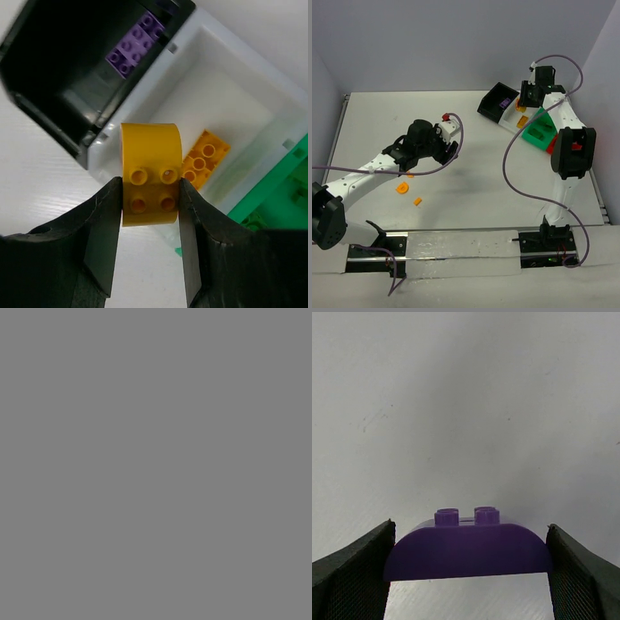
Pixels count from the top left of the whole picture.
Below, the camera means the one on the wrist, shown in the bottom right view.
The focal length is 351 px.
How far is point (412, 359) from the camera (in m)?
0.324
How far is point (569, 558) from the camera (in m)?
0.106
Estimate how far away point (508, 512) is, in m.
0.304
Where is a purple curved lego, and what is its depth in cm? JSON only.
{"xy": [469, 551], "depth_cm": 12.4}
